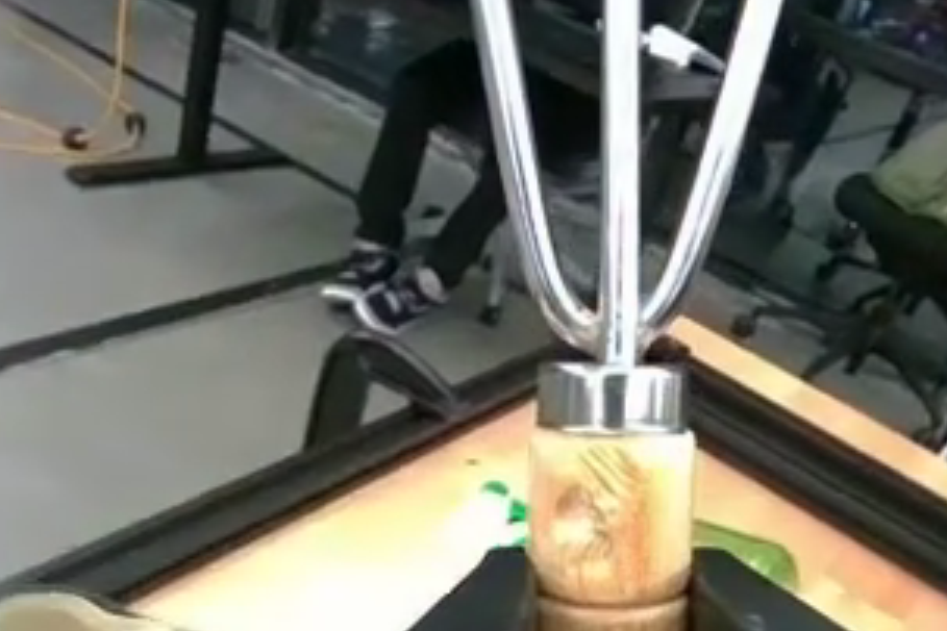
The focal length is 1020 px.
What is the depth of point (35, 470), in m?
1.666
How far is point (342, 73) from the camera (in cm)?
386.8
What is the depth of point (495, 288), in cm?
268.8
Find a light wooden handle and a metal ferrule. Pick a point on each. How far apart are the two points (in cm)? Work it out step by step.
Light wooden handle: at (607, 482), depth ≈ 9.6 cm
Metal ferrule: at (595, 401), depth ≈ 9.8 cm
Offset in the image plane ≈ 0.8 cm
Depth offset = 9.8 - 9.6 = 0.2 cm
Total distance = √(offset in the image plane² + depth offset²) = √(0.8² + 0.2²) = 0.8 cm
